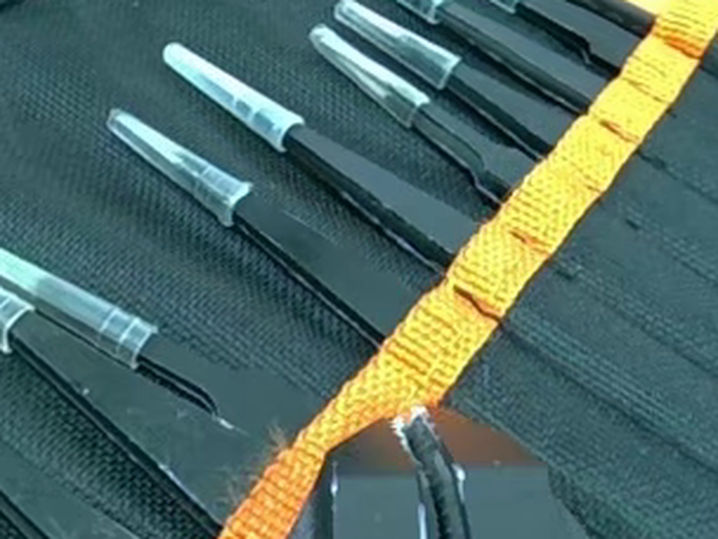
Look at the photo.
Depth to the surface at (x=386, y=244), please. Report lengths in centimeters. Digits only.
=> 13
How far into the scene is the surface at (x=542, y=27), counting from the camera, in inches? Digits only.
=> 7
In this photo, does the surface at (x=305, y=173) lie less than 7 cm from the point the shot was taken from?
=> no
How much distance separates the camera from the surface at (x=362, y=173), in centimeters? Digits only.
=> 14
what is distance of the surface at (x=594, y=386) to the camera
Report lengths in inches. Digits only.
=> 5
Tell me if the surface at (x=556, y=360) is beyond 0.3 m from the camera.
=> no
